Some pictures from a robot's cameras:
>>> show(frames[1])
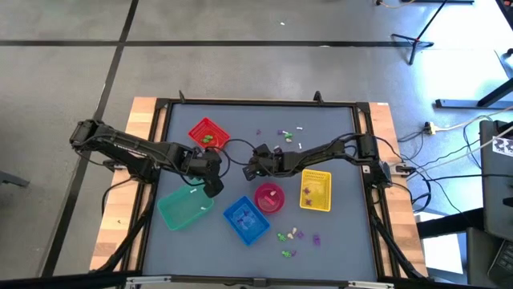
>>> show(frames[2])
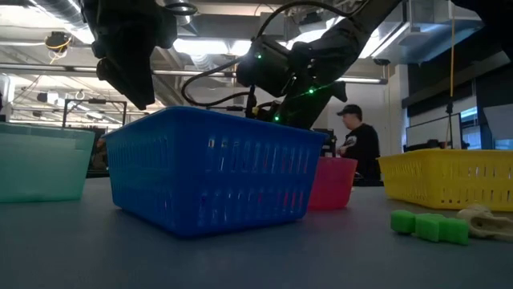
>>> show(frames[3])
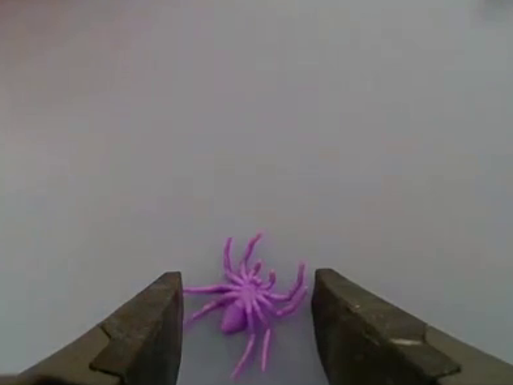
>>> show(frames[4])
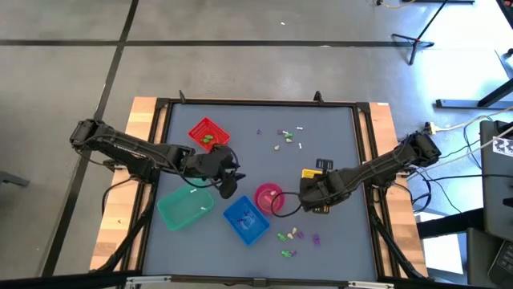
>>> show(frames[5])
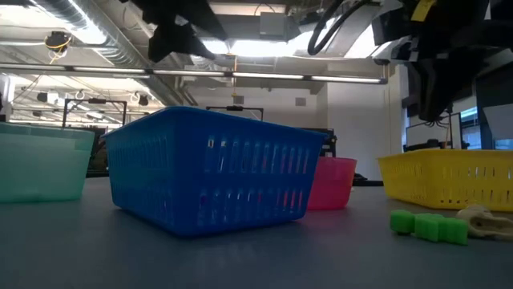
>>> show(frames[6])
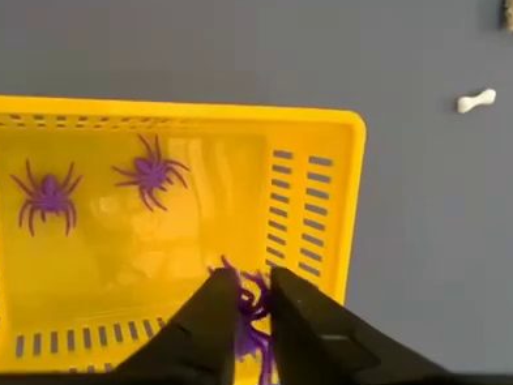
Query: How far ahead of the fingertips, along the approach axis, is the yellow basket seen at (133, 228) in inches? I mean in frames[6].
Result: 3.6 inches
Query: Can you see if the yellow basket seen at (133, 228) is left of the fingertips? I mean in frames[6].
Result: yes
